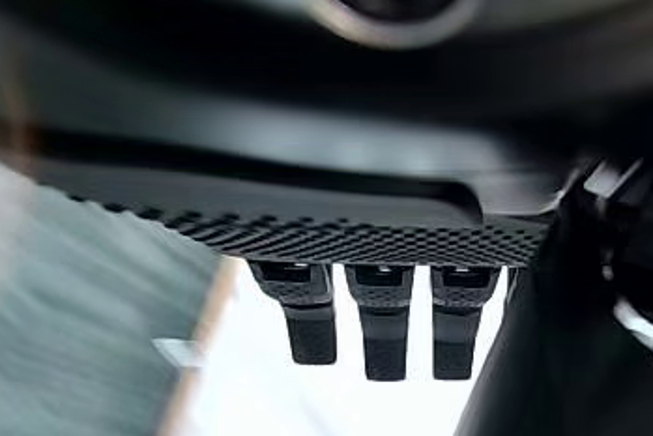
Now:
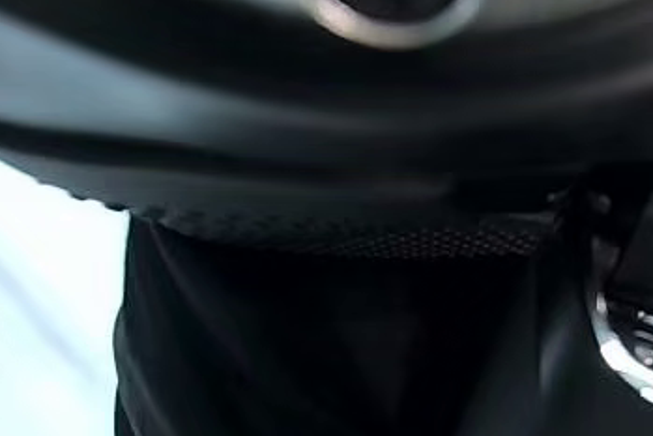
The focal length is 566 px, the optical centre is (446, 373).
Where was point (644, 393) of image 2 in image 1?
moved
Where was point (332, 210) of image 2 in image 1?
on the gripper
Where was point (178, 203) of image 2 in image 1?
on the gripper
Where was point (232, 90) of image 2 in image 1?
on the gripper
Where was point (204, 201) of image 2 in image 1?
on the gripper
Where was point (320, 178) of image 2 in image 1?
on the gripper
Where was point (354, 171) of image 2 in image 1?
on the gripper
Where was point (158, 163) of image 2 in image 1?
on the gripper
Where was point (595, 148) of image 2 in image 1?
on the gripper
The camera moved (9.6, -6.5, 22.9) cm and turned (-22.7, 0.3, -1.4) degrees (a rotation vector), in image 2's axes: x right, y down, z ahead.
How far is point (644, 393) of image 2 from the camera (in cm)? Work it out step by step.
In image 1: it moved, so can't triangulate
Depth by eye ≈ 6.2 cm
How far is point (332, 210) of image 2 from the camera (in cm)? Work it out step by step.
In image 1: it moves with the camera, so can't triangulate
Depth by eye ≈ 7.7 cm
